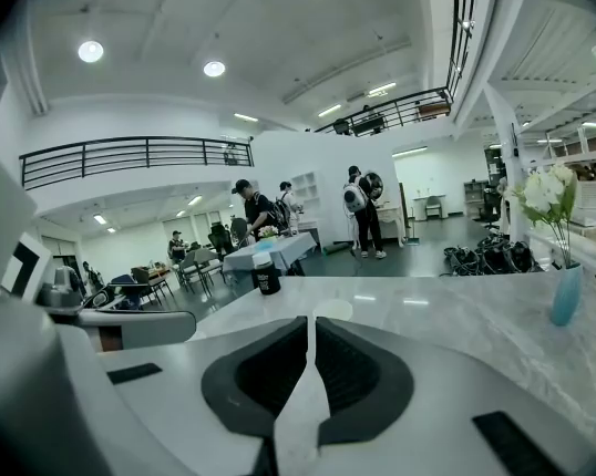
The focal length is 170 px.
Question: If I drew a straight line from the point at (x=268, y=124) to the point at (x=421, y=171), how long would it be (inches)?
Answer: Roughly 236.4 inches.

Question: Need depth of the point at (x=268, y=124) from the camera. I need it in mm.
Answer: Roughly 6112 millimetres.

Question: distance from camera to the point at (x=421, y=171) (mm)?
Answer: Roughly 4223 millimetres.

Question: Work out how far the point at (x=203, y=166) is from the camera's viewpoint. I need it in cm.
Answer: Roughly 390.1 centimetres.

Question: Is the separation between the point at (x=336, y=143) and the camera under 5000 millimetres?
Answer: Yes.

